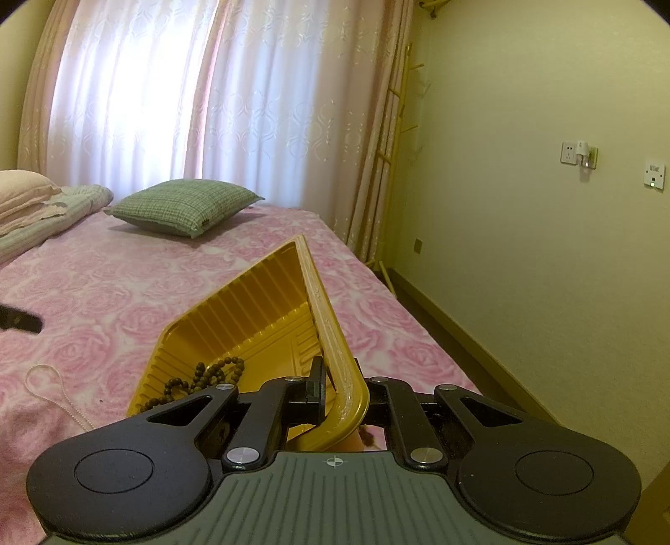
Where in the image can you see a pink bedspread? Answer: (x=105, y=294)
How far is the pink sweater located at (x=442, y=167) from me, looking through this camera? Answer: Pink sweater not visible.
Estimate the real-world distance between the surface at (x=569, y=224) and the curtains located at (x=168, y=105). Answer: Around 217.0 centimeters.
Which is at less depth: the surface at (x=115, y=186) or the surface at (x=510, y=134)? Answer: The surface at (x=510, y=134).
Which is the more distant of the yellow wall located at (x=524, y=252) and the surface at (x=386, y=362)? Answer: The yellow wall located at (x=524, y=252).
